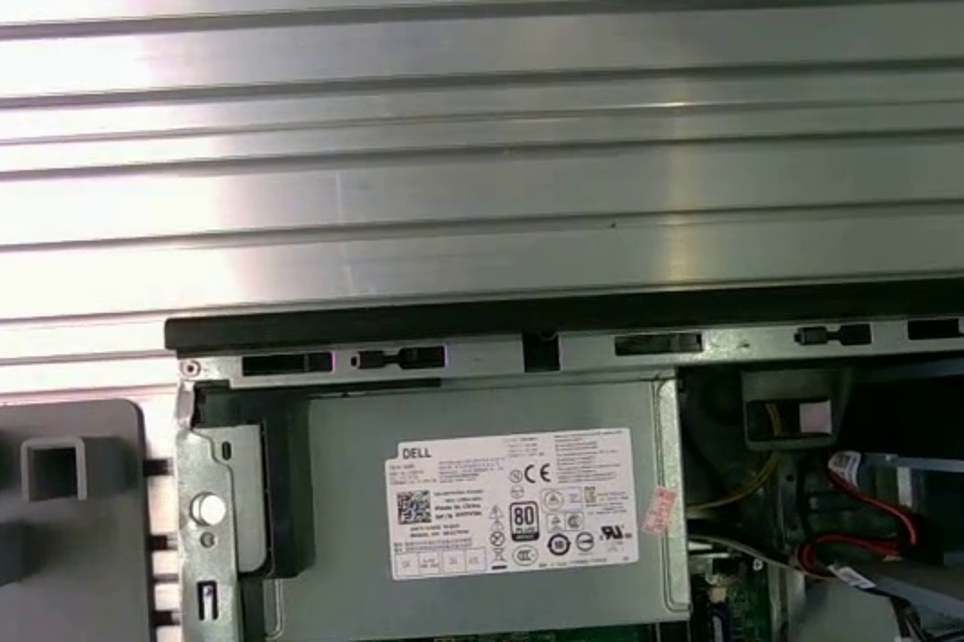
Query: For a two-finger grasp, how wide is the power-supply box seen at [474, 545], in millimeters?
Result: About 75 mm
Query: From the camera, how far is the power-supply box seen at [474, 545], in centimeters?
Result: About 22.2 cm
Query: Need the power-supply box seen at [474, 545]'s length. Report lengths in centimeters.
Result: About 11.2 cm
